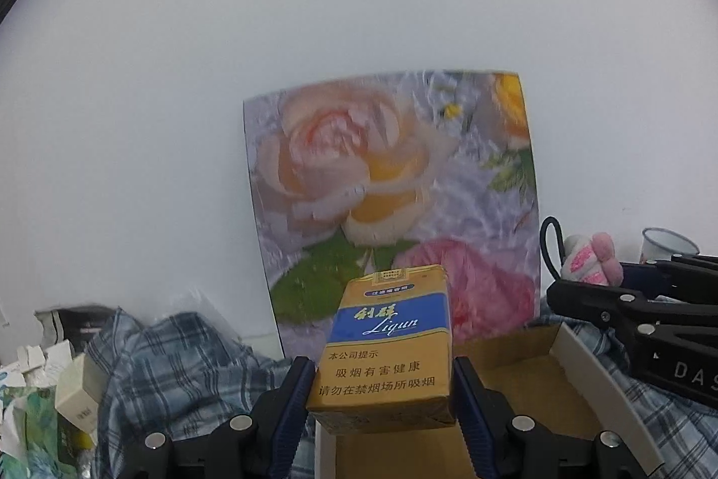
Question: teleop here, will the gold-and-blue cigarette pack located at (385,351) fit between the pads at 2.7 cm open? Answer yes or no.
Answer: No

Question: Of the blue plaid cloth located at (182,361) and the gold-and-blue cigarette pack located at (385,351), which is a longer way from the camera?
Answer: The blue plaid cloth

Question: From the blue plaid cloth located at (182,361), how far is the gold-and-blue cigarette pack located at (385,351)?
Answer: 11.0 in

